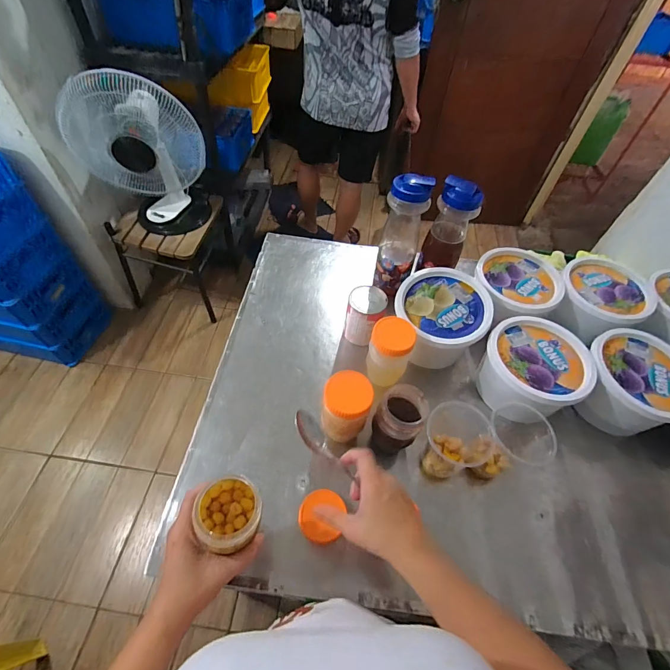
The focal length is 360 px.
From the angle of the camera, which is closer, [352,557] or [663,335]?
[352,557]

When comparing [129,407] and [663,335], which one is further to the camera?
[129,407]

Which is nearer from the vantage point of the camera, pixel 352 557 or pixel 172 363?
pixel 352 557

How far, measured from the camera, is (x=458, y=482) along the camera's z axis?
592 millimetres

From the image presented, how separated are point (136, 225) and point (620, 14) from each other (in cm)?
243.0

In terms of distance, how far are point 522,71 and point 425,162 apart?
661 millimetres

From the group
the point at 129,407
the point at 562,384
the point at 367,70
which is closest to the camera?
the point at 562,384

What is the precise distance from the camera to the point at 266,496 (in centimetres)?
57.6

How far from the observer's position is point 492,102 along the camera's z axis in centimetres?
216.0

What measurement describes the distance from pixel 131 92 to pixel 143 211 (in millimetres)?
457

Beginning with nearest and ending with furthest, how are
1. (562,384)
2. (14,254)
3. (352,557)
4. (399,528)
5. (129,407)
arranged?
(399,528)
(352,557)
(562,384)
(14,254)
(129,407)

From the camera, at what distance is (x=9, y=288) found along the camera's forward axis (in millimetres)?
1312

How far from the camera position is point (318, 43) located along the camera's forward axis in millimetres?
1390

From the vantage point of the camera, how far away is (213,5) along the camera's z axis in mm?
1262

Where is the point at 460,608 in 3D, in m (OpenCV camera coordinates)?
(0.123, 0.267, 0.353)

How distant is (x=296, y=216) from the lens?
238.9 centimetres

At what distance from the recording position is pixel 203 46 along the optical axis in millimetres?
1315

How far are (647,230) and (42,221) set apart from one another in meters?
2.35

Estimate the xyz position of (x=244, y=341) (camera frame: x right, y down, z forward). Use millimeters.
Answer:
(-185, 13, 737)

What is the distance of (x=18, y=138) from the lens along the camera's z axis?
3.863 ft

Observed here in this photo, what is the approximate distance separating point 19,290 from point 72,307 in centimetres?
26.9

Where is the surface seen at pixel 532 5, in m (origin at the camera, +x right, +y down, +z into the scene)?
(0.967, -1.610, 1.770)

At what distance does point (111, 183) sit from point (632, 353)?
1.95 metres
